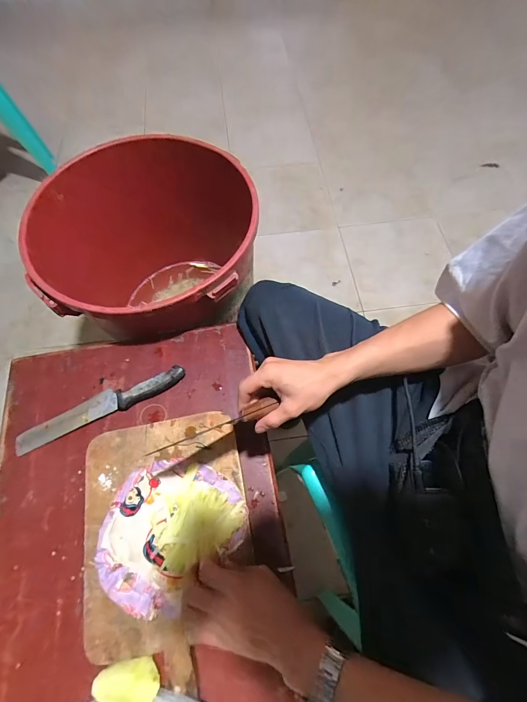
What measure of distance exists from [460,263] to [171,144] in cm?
62.5

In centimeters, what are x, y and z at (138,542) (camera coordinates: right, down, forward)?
(-17.6, 26.9, 43.8)

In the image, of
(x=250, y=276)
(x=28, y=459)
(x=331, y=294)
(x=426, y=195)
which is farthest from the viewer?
(x=426, y=195)

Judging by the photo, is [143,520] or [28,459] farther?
[28,459]

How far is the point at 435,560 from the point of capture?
13.88 inches

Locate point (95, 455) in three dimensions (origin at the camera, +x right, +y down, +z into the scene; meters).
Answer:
(-0.266, 0.165, 0.492)

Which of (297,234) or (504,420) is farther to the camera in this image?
(297,234)

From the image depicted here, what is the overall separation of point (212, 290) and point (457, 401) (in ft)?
1.34

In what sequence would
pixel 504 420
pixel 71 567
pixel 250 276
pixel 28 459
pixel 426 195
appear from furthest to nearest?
1. pixel 426 195
2. pixel 250 276
3. pixel 28 459
4. pixel 71 567
5. pixel 504 420

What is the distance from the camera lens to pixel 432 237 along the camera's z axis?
1204 millimetres

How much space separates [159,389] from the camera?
552 mm

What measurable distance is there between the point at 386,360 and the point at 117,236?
74.5 cm

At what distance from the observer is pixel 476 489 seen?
0.38 metres

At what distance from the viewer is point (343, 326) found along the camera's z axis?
1.639ft

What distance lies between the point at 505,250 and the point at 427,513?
29.6 cm

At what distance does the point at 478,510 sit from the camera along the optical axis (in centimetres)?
34.3

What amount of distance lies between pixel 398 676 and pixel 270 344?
1.331ft

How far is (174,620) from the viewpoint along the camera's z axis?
390 millimetres

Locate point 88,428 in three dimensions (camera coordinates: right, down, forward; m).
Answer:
(-0.298, 0.132, 0.528)

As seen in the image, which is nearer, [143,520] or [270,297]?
[143,520]

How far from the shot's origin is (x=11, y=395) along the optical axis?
0.57 m

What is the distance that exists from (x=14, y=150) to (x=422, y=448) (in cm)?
200.5

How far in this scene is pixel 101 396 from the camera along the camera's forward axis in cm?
54.6
